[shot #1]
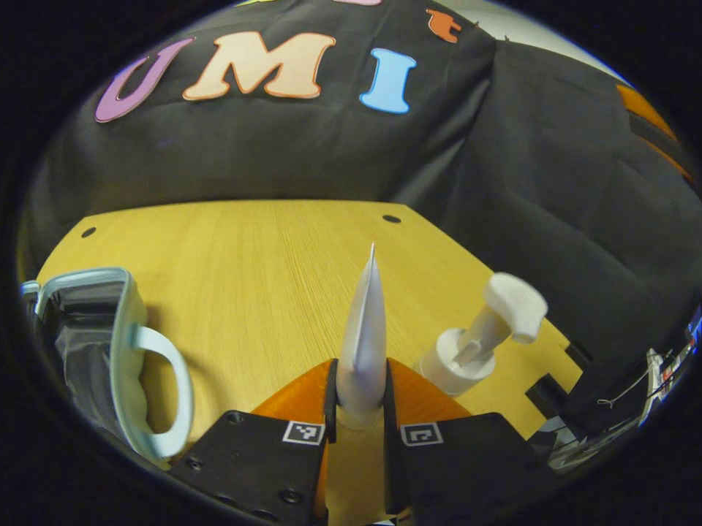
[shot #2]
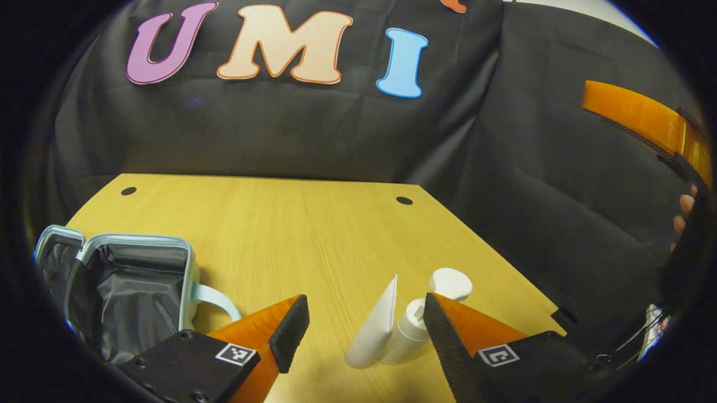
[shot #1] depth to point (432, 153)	0.679 m
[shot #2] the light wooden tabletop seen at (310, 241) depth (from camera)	0.434 m
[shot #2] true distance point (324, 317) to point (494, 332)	0.253 m
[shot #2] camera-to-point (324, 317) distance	0.278 m
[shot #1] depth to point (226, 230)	0.425 m
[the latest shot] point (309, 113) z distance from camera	0.608 m
